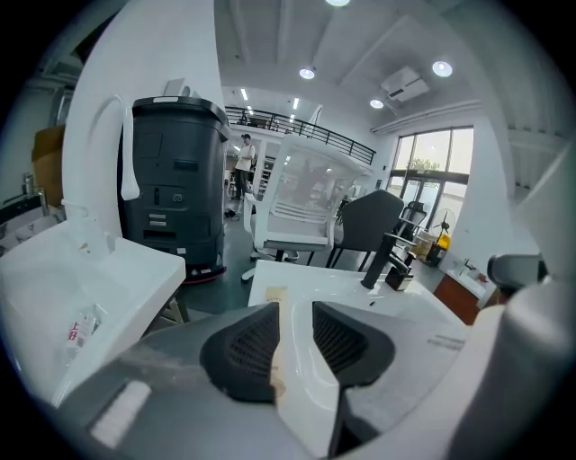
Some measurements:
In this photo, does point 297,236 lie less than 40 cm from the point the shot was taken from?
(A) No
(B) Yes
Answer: (A)
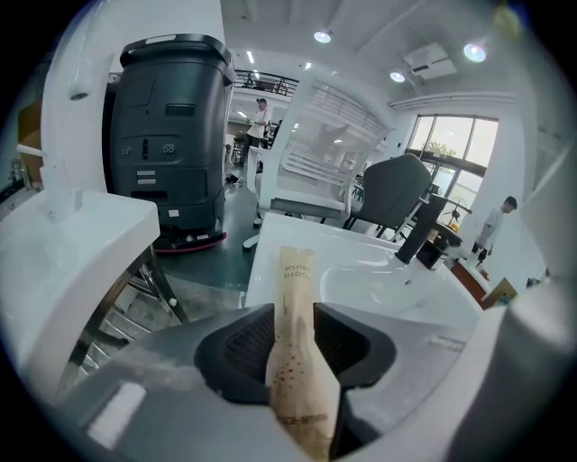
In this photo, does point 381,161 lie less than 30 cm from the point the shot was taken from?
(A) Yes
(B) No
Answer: (B)
